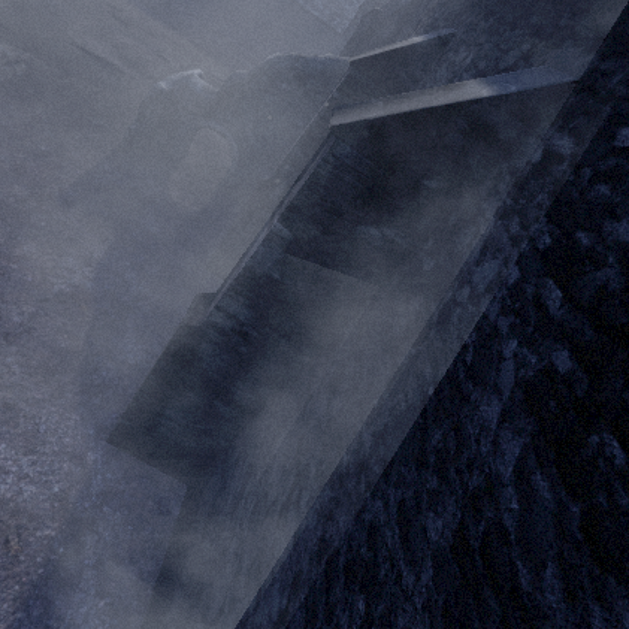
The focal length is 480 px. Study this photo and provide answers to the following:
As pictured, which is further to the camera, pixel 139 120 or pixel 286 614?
pixel 139 120

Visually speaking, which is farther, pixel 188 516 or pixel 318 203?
pixel 188 516

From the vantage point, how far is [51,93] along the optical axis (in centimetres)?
1033

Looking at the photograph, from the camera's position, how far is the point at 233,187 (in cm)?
1194

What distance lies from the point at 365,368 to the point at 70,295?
5.34 metres

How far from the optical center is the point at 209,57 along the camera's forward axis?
19.7 metres

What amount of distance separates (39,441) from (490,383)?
204 inches

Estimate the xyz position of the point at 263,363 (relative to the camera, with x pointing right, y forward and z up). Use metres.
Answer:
(-0.55, 5.01, -0.48)

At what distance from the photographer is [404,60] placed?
273 inches

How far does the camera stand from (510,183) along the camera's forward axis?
3293 millimetres

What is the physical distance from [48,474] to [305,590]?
379 cm

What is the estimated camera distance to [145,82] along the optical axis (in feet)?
45.5

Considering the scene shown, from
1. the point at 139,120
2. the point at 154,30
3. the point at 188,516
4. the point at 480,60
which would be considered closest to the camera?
the point at 480,60

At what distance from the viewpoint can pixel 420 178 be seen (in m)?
3.65

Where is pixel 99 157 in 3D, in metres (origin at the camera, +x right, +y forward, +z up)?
(-4.78, 9.80, 3.48)

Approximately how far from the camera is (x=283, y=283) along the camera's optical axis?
4.38 meters

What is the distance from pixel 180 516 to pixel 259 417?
177cm

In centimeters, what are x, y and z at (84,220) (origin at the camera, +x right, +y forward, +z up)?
(-425, 826, 174)

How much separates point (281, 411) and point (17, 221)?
5.73 metres

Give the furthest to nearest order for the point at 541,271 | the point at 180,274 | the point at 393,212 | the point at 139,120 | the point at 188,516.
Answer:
the point at 139,120, the point at 180,274, the point at 188,516, the point at 393,212, the point at 541,271

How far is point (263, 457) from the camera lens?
15.0 feet

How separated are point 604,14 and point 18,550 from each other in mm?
6813

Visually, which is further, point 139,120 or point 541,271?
point 139,120
